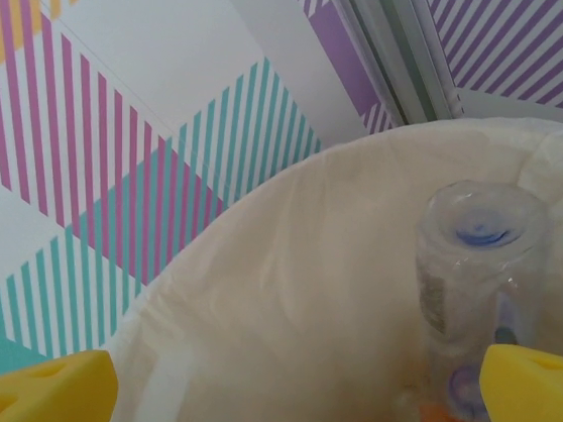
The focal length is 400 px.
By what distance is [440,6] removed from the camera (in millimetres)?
245

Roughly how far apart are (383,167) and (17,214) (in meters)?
0.22

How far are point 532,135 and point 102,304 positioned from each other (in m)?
0.29

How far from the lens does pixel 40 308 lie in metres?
0.28

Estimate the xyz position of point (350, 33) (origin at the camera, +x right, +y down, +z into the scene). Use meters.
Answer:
(0.050, -0.127, 0.284)

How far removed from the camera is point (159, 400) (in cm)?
22.1

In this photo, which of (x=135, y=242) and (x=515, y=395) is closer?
(x=515, y=395)

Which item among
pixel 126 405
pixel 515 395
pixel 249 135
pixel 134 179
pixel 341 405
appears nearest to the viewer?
pixel 515 395

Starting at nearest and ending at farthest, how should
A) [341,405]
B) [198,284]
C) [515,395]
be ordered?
[515,395] → [198,284] → [341,405]

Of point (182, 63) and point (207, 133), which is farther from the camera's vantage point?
point (207, 133)

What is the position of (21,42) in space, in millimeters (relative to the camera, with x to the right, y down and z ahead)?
(-137, -89, 212)

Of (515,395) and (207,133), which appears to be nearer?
(515,395)

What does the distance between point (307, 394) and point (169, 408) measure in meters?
0.13

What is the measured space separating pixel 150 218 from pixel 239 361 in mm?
118

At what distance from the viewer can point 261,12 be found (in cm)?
25.6

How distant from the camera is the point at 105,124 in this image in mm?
246

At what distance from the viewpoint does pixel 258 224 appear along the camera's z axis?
0.825 ft

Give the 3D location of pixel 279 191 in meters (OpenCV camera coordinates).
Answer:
(-0.001, -0.012, 0.242)

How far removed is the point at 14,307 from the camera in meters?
0.27

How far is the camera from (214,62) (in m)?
0.26

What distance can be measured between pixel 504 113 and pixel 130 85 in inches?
9.63

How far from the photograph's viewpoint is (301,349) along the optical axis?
12.01 inches

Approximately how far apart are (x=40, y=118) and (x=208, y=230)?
0.12 metres
